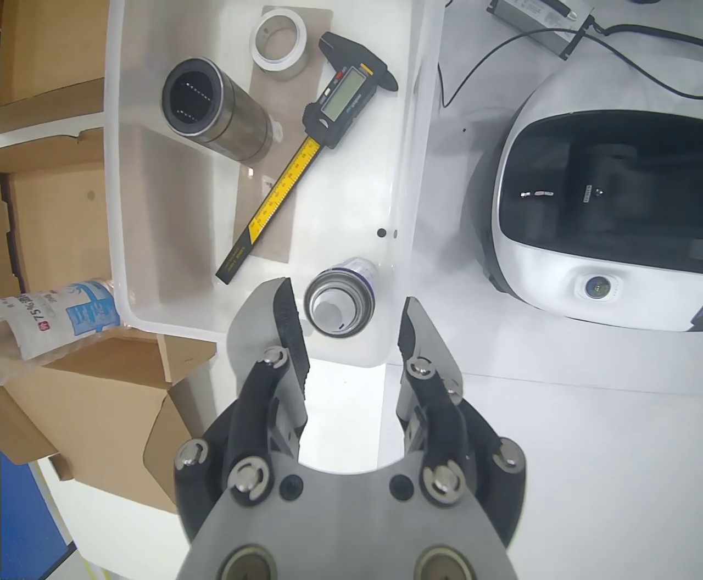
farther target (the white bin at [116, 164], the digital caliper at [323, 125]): the digital caliper
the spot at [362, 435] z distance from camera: 29 centimetres
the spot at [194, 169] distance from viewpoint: 23 centimetres
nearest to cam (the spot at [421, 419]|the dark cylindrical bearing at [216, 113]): the spot at [421, 419]
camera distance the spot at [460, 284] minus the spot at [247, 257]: 66 centimetres
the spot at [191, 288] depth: 24 centimetres
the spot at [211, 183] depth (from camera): 25 centimetres
